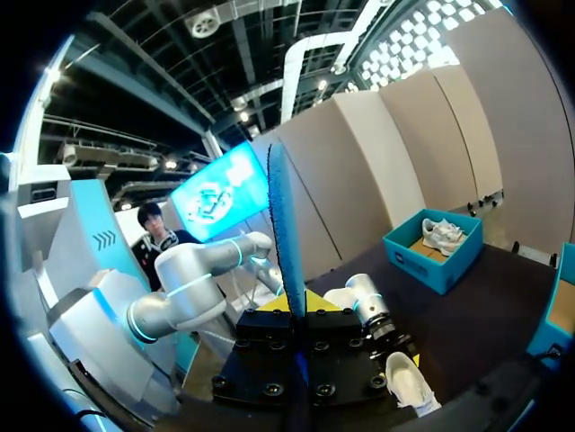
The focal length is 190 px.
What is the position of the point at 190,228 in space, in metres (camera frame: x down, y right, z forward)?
(0.069, -1.145, 1.751)

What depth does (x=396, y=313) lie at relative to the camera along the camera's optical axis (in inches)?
21.61

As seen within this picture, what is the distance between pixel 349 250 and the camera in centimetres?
214.6

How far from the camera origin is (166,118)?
3.826 meters

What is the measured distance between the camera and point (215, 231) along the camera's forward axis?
176.3 centimetres

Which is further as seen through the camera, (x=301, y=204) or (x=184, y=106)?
(x=184, y=106)

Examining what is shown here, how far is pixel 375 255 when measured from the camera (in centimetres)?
95.9

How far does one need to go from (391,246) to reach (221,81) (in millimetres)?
5826

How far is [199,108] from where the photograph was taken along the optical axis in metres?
4.385

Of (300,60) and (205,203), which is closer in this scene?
(205,203)

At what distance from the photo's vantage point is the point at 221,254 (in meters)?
0.473

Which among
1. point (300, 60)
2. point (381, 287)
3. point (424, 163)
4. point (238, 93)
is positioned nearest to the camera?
point (381, 287)

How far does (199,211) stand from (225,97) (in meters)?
5.116

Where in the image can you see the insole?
(279, 234)

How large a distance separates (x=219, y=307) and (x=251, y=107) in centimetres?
687.1

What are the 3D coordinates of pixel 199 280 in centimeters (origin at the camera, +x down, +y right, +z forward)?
(12.5, -21.5, 34.9)

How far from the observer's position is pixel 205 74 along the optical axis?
129.48 inches

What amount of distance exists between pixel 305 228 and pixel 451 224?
5.291ft
